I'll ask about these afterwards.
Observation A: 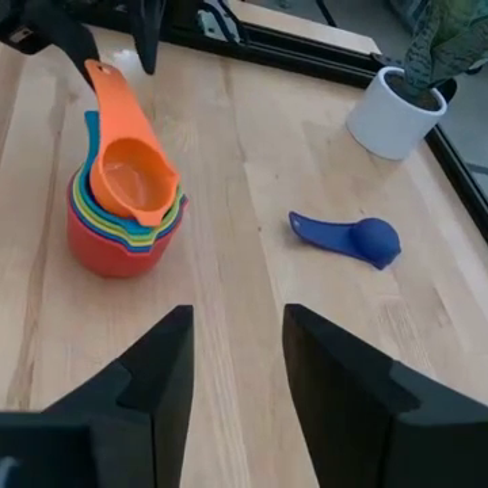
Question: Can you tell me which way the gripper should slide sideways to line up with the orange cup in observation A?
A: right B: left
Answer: B

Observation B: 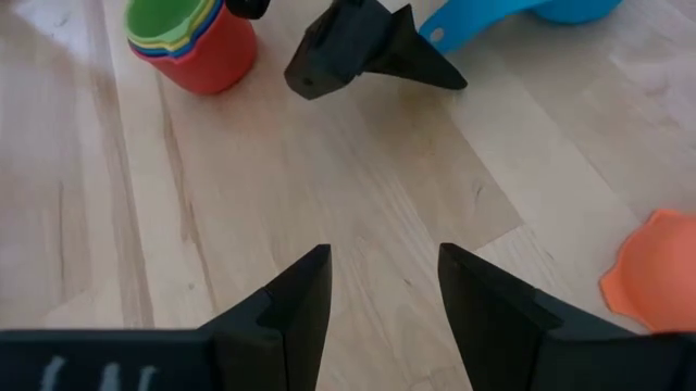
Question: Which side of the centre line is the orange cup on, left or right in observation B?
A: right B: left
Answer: B

